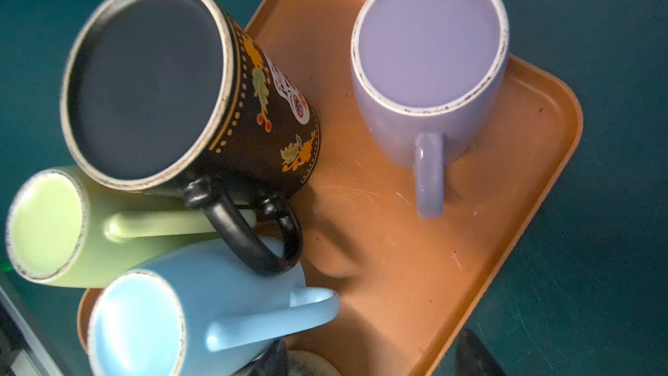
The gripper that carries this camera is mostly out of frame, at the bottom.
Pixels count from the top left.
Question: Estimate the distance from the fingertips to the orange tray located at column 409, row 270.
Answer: 0.122 metres

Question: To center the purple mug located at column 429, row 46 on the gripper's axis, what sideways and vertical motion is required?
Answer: right 0.033 metres; up 0.088 metres

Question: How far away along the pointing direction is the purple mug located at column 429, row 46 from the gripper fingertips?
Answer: 0.086 metres

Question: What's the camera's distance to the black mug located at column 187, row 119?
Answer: 0.133 metres

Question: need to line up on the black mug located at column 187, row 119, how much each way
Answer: left 0.081 metres; up 0.059 metres

